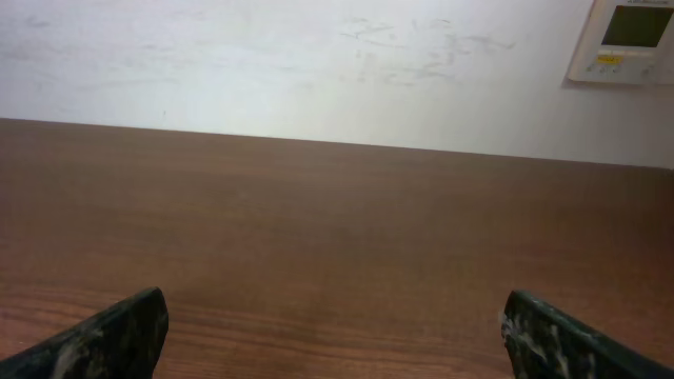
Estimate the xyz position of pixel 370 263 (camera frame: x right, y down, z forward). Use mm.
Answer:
(38, 80, 360)

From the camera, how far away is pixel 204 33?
55.4 cm

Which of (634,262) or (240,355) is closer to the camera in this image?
(240,355)

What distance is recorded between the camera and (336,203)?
457mm

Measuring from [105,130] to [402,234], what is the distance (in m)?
0.578

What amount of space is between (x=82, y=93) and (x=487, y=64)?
710 millimetres

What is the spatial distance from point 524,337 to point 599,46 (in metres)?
0.609

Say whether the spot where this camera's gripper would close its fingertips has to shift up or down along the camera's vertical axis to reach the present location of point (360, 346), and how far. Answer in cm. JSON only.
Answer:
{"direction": "down", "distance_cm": 9.3}

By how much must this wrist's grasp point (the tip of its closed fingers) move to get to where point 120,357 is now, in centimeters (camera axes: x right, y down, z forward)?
(-4.8, 0.4, -1.8)

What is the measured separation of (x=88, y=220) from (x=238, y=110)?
0.304m

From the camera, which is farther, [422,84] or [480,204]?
[422,84]

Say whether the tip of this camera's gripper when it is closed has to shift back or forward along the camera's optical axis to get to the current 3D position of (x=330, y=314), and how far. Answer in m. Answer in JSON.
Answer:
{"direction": "forward", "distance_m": 0.206}

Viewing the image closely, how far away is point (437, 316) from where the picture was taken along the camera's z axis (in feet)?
1.000

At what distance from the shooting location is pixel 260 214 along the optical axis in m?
0.426

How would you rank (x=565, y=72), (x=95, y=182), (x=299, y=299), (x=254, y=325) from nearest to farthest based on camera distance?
(x=254, y=325) < (x=299, y=299) < (x=95, y=182) < (x=565, y=72)

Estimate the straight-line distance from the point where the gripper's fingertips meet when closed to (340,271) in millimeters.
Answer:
258

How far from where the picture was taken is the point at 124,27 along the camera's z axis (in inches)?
21.97

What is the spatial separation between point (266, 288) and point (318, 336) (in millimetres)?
70

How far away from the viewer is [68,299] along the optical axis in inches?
11.74

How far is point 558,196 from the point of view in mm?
506

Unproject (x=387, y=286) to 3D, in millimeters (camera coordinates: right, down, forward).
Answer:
(52, 96, 333)

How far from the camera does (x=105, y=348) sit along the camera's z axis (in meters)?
0.071

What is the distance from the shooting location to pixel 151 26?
1.819ft

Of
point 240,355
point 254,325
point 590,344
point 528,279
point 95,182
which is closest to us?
point 590,344

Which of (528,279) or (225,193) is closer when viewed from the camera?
(528,279)

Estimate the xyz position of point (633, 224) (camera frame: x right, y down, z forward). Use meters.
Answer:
(0.399, 0.049, 0.450)

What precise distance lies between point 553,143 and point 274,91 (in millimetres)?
503
